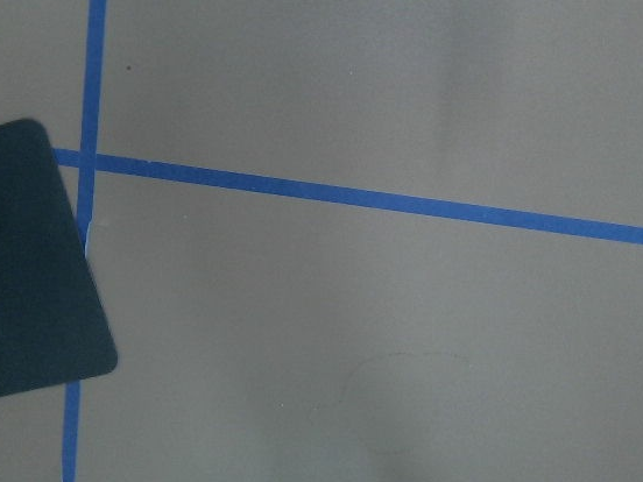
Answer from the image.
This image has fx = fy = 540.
what depth is the spot at pixel column 442, row 77 at
A) 0.445 m
B) 0.304 m
B

How far apart, point to point, are the spot at pixel column 442, row 77 and the spot at pixel column 303, row 331?
A) 0.388 m
B) 0.173 m
C) 0.259 m
B

dist the spot at pixel column 196, row 93 to the spot at pixel column 450, row 364?
A) 0.424 m
B) 0.119 m
C) 0.225 m
C

depth of the spot at pixel column 196, row 93
A) 0.315 m
B) 0.646 m
A

Given 0.15 m, is the spot at pixel column 450, row 364 nearer the camera than that?
A) Yes
B) No
B

How far into the scene is the spot at pixel column 185, row 153, counting from the camera?
A) 0.322 m
B) 0.179 m
A

